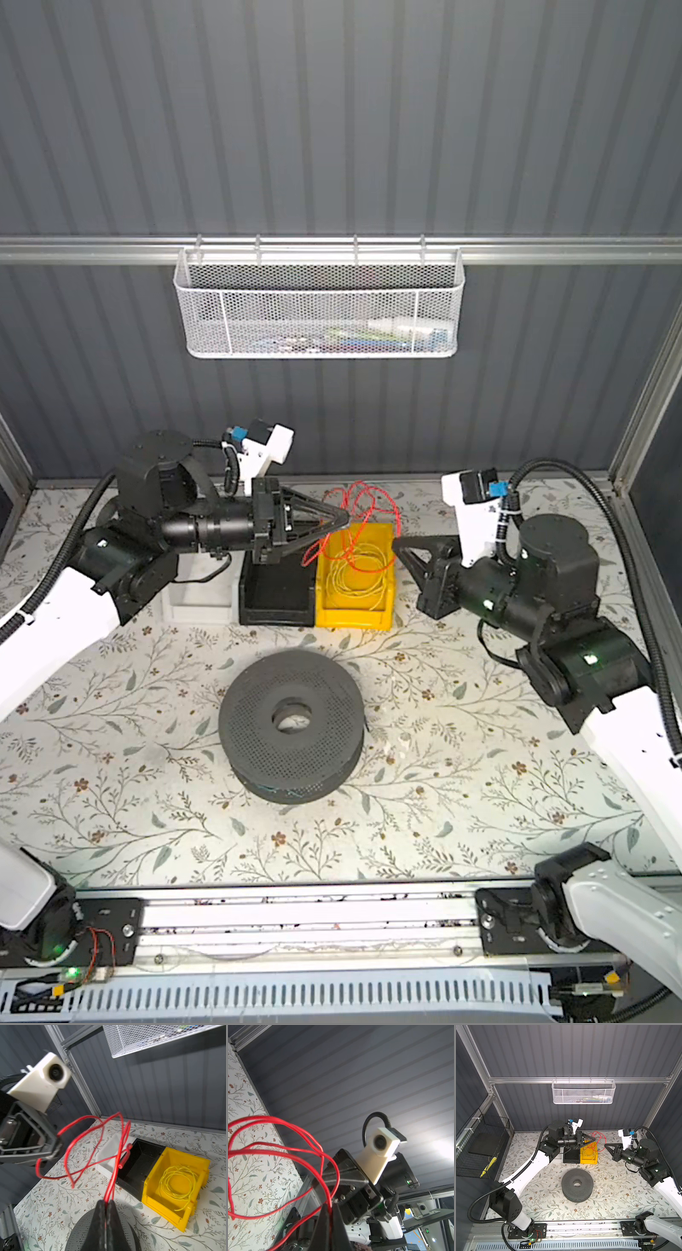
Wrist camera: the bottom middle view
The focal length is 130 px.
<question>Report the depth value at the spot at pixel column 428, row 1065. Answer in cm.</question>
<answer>54.0 cm</answer>
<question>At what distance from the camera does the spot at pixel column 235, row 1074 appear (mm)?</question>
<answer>477 mm</answer>
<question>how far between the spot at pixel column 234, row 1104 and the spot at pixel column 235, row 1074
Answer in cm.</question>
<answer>13.5 cm</answer>
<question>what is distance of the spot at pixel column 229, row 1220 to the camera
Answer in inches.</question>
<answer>12.6 in</answer>
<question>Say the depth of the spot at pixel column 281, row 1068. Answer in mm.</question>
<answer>582 mm</answer>
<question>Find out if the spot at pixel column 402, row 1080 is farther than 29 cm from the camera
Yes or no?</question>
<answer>yes</answer>
